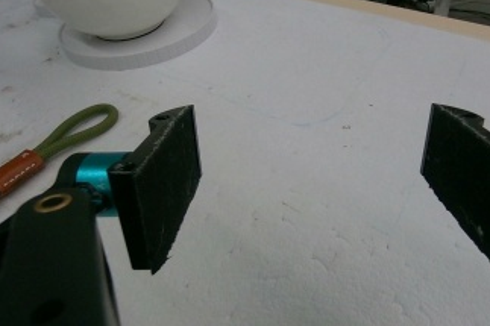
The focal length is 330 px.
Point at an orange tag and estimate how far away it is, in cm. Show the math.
Location: (20, 169)
Opposite edges: (2, 167), (15, 187)
Span in the image = √((15 - 2)² + (187 - 167)²) = 24 px
True span ≈ 1.6 cm
Distance = focal length × true span / span in the image = 330 × 1.6 / 24 = 22.0 cm
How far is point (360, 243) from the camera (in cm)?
18.3
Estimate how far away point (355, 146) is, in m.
0.23
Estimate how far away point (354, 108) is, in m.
0.26
